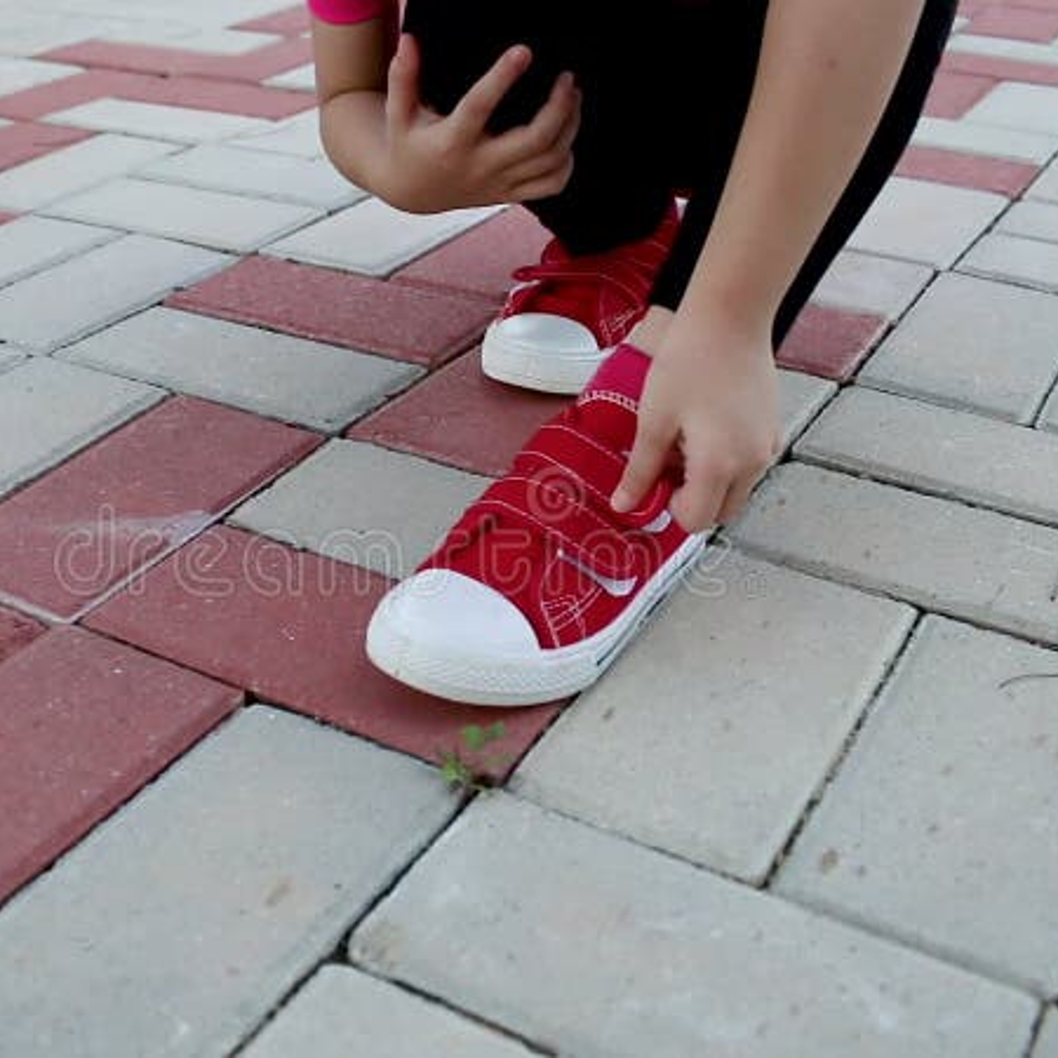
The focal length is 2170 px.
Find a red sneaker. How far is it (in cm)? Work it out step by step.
Pixel: (539, 565)
Opposite edges: (436, 692), (647, 358)
Span in pixels = √((647 - 436)² + (692 - 358)²) = 395 px
True span ≈ 14.1 cm
Distance from the camera = focal length × true span / span in pixels = 2170 × 14.1 / 395 = 77.5 cm
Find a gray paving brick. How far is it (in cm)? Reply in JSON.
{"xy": [972, 563], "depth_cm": 82.6}
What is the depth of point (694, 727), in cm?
74.2
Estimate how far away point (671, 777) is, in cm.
71.9
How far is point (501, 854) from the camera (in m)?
0.689
